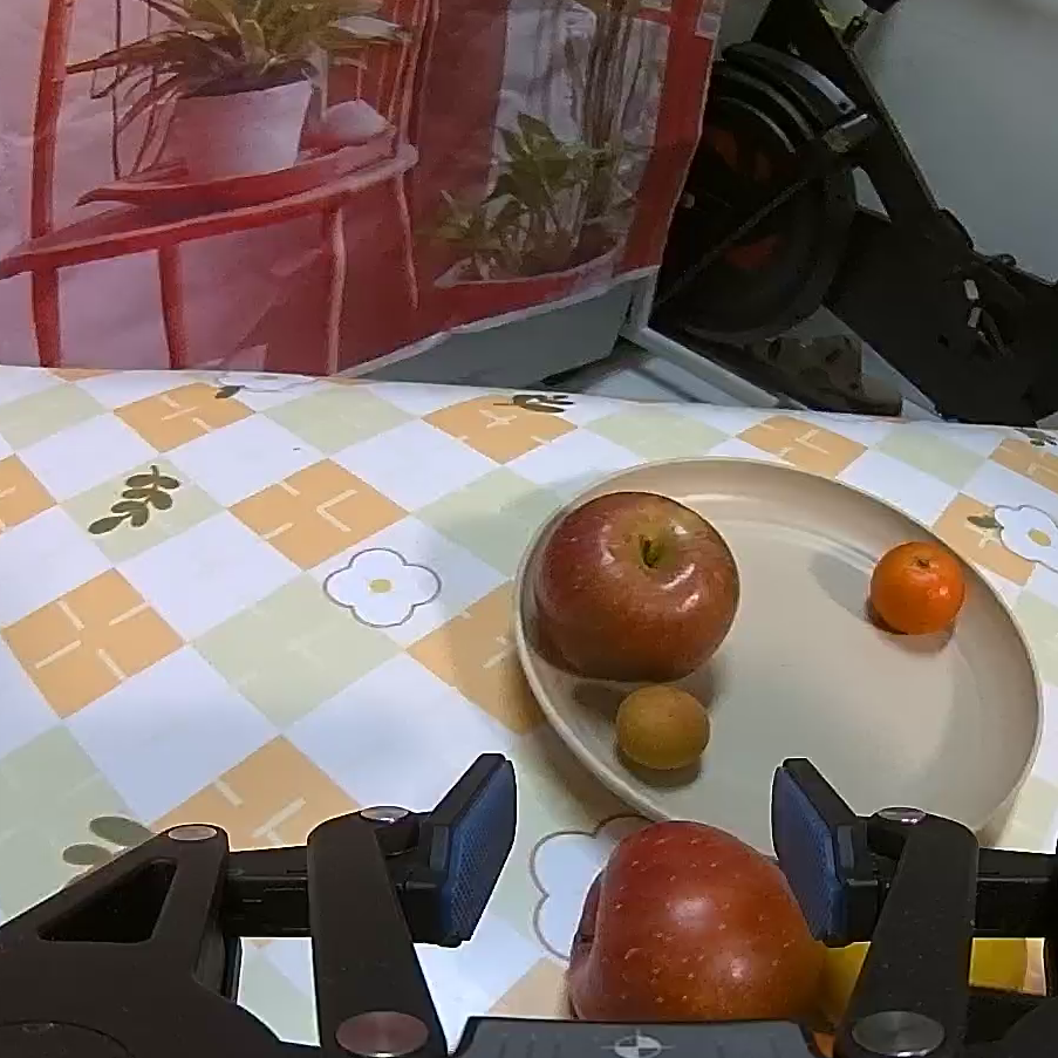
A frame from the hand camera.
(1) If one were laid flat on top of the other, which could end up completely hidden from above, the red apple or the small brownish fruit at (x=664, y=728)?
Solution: The small brownish fruit
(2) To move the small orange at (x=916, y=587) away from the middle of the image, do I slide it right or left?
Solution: Right
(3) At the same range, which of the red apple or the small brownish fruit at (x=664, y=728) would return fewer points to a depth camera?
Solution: The small brownish fruit
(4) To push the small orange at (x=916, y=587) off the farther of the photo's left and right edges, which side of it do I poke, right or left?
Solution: Right
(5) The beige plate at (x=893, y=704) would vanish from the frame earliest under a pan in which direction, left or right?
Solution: Left
